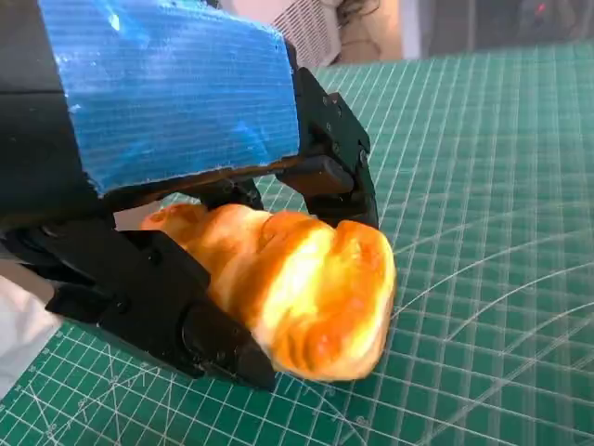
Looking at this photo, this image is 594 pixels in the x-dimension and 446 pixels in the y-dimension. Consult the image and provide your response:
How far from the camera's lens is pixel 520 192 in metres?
0.173

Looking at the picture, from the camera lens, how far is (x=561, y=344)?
125 millimetres

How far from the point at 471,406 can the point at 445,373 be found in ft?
0.042

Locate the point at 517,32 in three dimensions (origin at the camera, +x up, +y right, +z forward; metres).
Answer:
(0.605, 0.697, 1.133)

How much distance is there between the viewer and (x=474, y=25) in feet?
3.770

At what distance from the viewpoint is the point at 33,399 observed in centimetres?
17.4

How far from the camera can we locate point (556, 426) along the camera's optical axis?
0.111 m

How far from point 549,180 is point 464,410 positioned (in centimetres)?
11.8

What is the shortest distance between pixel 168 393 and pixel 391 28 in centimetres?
216.5

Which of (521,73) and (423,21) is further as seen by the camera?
(423,21)

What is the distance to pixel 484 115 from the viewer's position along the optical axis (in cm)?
21.8

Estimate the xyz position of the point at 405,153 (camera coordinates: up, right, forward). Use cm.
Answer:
(4.2, 6.5, 21.5)

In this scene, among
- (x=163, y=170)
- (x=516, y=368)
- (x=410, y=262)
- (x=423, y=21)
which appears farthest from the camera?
(x=423, y=21)

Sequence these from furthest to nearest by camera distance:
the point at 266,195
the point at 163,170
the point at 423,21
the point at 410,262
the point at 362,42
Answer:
the point at 362,42 → the point at 423,21 → the point at 266,195 → the point at 410,262 → the point at 163,170

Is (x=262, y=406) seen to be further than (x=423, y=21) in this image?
No

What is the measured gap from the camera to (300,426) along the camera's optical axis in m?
0.132

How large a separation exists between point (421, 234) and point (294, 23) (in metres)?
1.759

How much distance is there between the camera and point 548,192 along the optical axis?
168mm

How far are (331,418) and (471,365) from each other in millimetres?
54

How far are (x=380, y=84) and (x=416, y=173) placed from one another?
111 mm

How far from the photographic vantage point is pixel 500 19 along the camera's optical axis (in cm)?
112.1

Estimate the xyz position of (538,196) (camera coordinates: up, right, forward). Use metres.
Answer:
(0.013, 0.113, 0.168)
